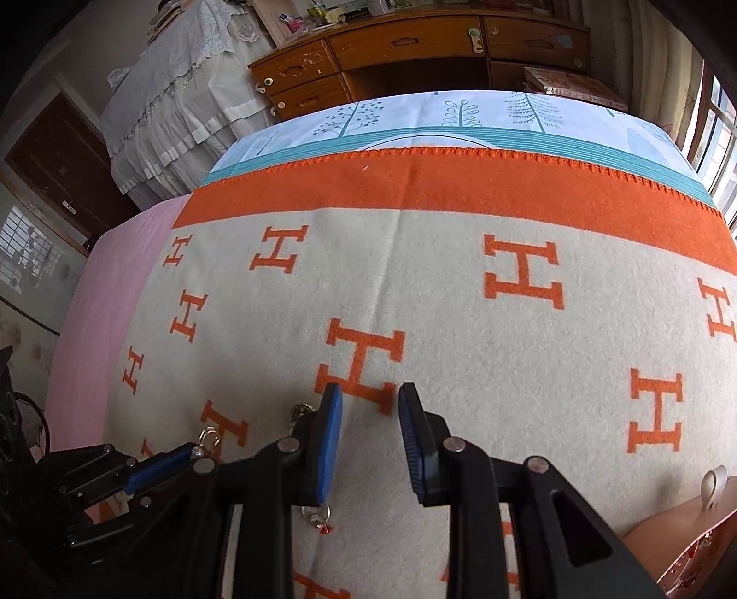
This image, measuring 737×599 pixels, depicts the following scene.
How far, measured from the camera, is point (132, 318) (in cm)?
26.0

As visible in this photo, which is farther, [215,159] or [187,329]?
[215,159]

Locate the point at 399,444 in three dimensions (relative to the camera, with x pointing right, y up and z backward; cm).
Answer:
(1.4, -6.0, -12.4)

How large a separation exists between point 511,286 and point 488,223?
0.152 ft

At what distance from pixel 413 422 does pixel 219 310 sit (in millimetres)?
177

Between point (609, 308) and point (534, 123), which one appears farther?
point (534, 123)

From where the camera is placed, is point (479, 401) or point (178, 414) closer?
point (479, 401)

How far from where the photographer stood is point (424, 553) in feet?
0.32

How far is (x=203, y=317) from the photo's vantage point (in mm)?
205

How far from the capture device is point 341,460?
12.9 centimetres

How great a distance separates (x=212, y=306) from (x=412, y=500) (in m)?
0.20

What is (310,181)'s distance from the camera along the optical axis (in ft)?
0.76

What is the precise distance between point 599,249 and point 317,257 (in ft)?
0.61

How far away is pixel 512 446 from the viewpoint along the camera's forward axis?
107 millimetres

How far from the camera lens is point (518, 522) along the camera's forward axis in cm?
5.3

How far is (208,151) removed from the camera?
1.00 meters

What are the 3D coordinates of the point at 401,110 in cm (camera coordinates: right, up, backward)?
(3.6, 23.1, -25.1)
